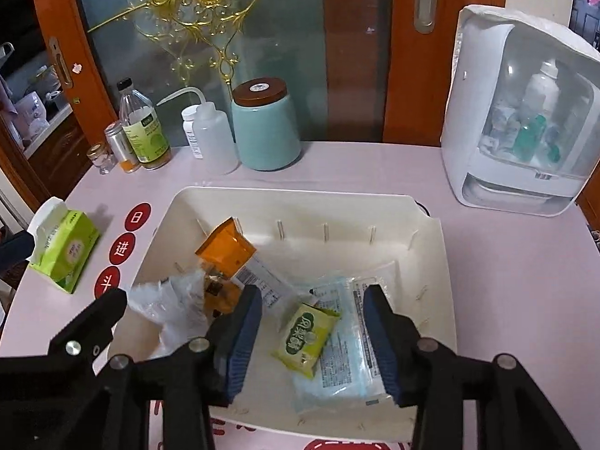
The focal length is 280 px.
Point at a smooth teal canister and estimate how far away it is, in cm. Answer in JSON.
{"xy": [265, 129], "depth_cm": 40.9}
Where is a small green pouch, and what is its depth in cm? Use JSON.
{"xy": [306, 334], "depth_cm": 25.4}
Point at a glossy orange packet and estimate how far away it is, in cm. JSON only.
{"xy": [224, 251], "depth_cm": 27.4}
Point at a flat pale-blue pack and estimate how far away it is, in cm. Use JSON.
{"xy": [348, 360], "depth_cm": 24.3}
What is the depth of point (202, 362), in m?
0.072
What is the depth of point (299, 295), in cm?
28.8
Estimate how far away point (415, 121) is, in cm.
49.0
